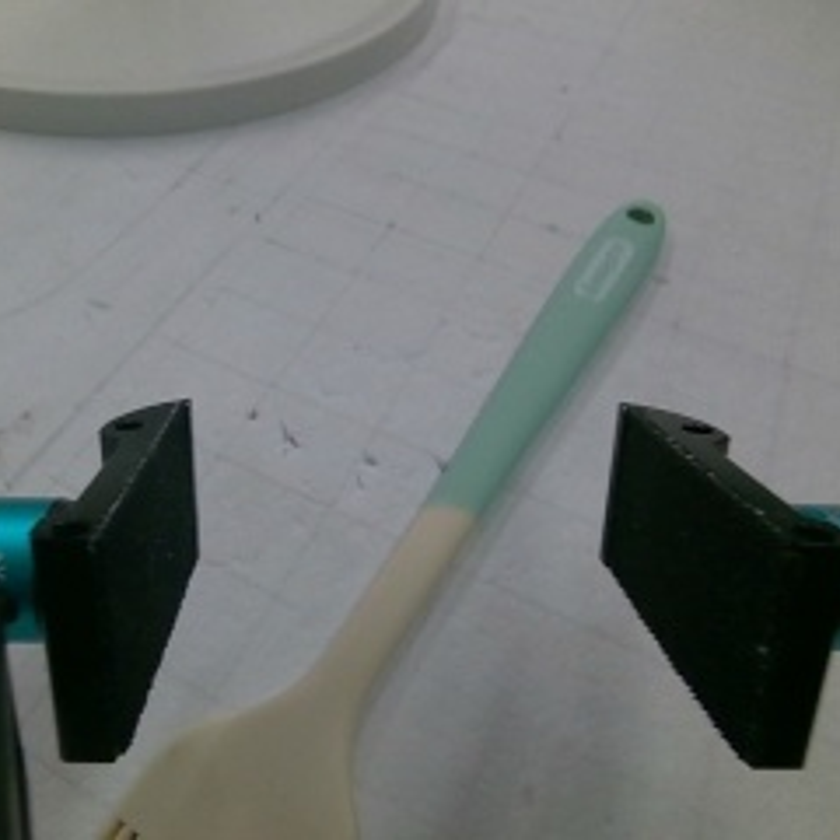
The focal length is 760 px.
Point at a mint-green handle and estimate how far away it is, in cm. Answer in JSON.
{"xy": [610, 271], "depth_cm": 18.0}
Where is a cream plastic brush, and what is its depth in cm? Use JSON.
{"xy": [250, 778], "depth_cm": 10.7}
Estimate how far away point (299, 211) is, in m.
0.192
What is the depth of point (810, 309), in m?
0.176
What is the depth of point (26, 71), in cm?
20.8
